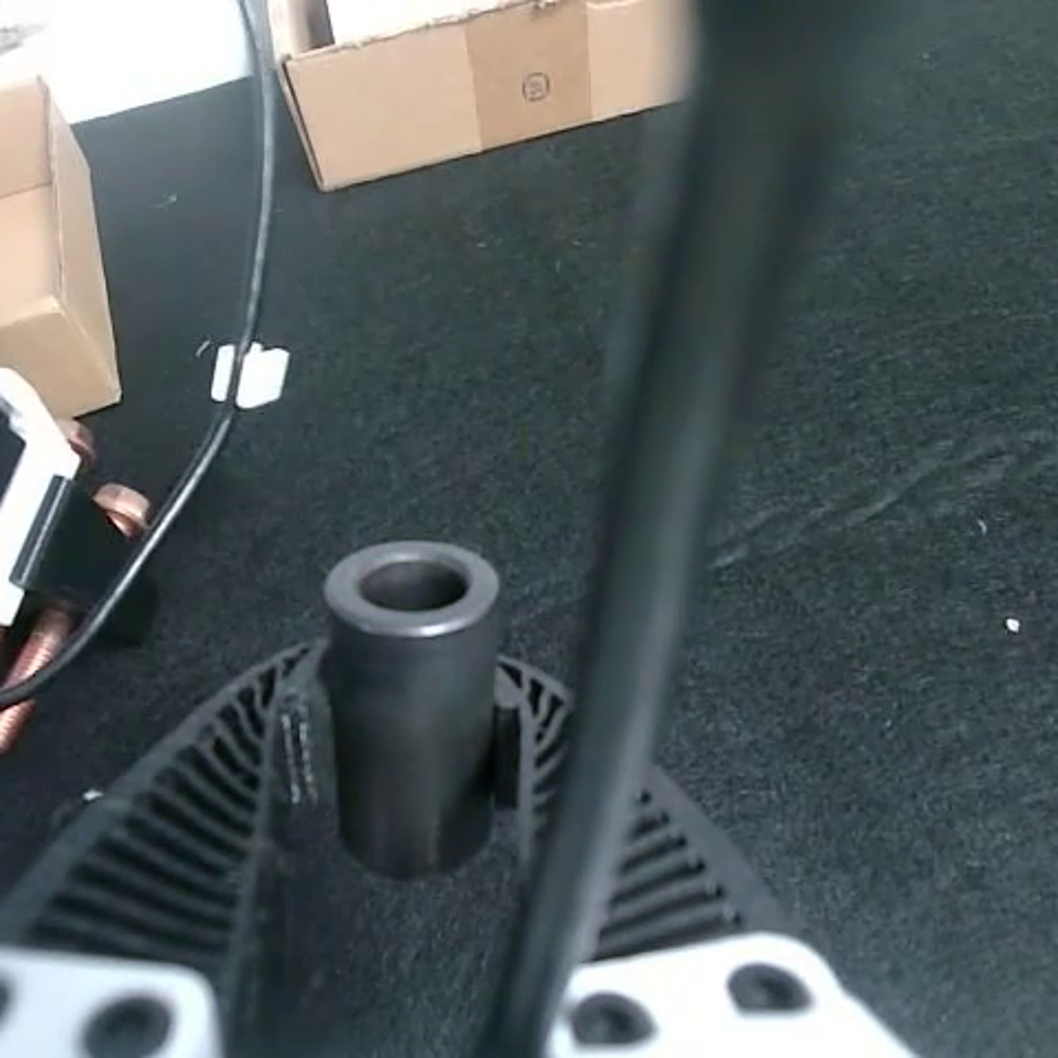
**Question:** Before I do anything, I need to know how wide the black sleeve is.
**Answer:** roughly 0.019 m

**Question:** length the black sleeve please
**Answer:** roughly 0.041 m

